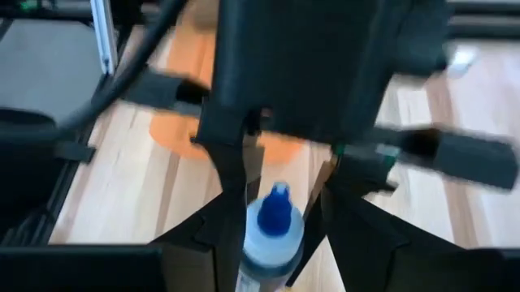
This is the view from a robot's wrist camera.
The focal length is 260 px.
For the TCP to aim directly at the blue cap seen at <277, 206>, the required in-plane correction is 4 mm left and 4 mm down.
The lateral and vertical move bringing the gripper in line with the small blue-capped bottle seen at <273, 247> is 5 mm left and 24 mm down.
